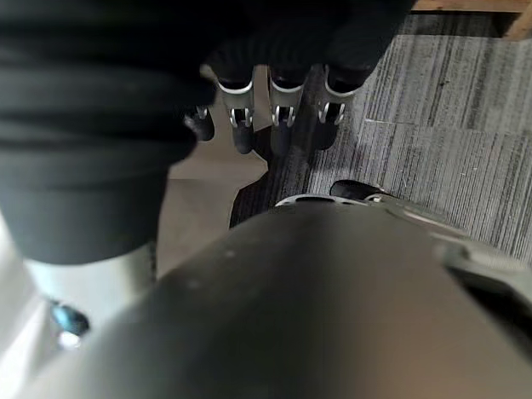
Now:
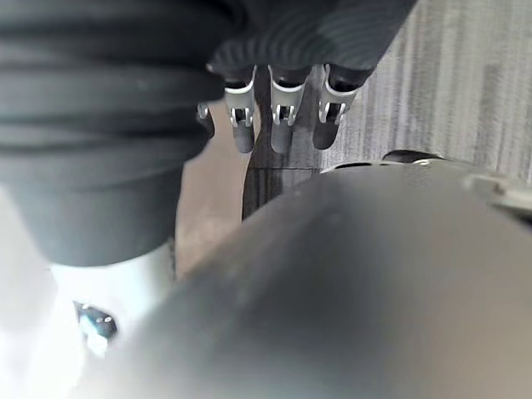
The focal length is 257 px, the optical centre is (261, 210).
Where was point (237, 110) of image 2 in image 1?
on the gripper
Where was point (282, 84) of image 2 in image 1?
on the gripper
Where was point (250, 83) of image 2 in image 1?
on the gripper
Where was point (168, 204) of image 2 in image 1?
on the gripper
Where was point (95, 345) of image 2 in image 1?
on the gripper
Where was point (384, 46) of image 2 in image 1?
on the gripper
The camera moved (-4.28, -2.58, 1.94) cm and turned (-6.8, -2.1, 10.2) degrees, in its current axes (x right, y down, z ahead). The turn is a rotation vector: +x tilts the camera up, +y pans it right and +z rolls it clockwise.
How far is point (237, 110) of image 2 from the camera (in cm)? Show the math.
Same point in image 1: it moves with the camera, so can't triangulate
Depth ≈ 14.3 cm
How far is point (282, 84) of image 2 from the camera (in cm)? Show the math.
Same point in image 1: it moves with the camera, so can't triangulate
Depth ≈ 12.9 cm
